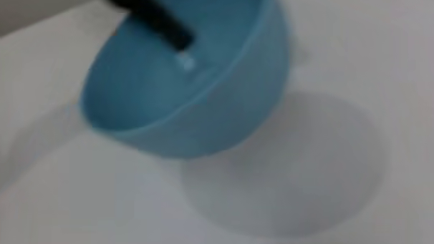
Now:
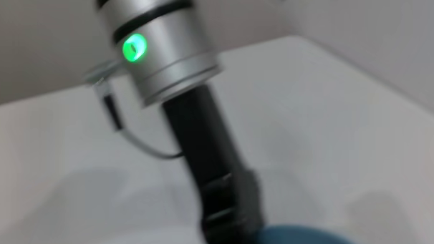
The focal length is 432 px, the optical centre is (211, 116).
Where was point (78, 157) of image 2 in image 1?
[30, 109]
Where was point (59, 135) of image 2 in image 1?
[7, 88]
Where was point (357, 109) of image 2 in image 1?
[338, 3]
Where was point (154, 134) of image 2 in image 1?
hidden
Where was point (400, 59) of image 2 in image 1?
out of view
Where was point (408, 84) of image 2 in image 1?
out of view
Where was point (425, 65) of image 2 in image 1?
out of view
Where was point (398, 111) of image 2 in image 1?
out of view
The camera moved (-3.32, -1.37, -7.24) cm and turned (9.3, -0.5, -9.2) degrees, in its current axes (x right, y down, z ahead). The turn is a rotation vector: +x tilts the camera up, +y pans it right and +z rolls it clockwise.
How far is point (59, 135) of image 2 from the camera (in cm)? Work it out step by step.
In image 1: (7, 88)
Lens distortion: small
With the camera's turn undone = (7, 88) rotated by (-9.3, 0.5, 9.2) degrees = (14, 126)
Shift in x = 14 - 59 = -45 px
Pixels from centre = 14 - 211 = -197 px
Depth = (focal length * move right - pixels from centre * move ahead) / shift = (432 * (-3.32) - (-197) * (-7.24)) / (-45) = (-1434.24 - 1426.28) / (-45) = -2860.52 / (-45) = 63.6 cm
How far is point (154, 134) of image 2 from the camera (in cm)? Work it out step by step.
In image 1: hidden, so can't triangulate
Estimated depth ≈ 61.8 cm
